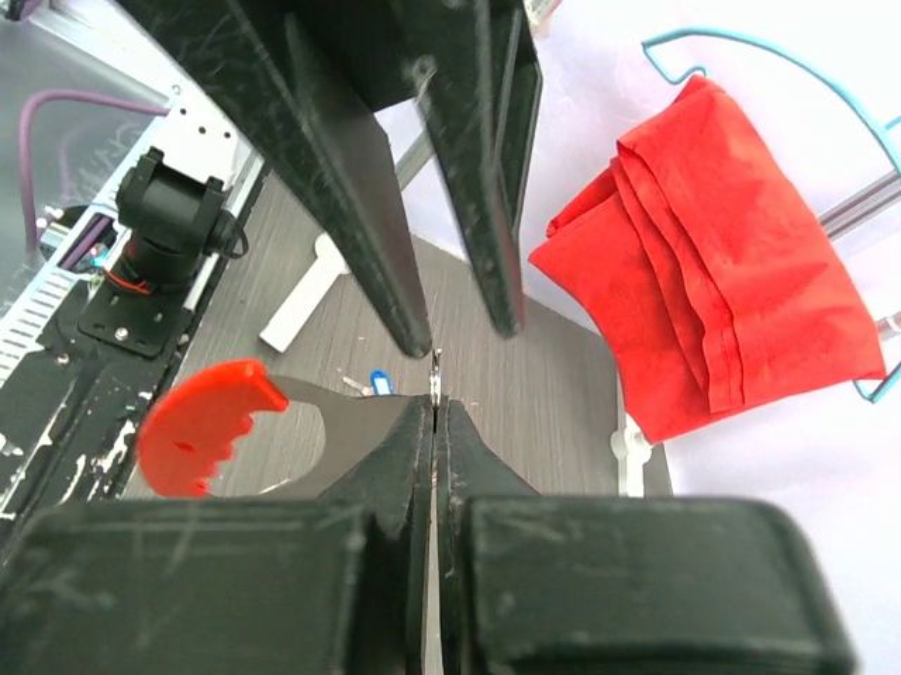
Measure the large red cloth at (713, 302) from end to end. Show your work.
True span ≈ 29.6 cm
Endpoints: (616, 152), (776, 398)
Apparent span = √((776 - 616)² + (398 - 152)²) = 293 px
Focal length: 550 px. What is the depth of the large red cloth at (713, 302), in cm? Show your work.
Depth = focal length · true span / apparent span = 550 · 29.6 / 293 = 55.6 cm
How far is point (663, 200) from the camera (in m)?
0.572
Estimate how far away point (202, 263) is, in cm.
57.3
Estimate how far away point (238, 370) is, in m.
0.144
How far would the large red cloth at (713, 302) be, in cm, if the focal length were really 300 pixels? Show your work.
Depth = focal length · true span / apparent span = 300 · 29.6 / 293 = 30.3 cm
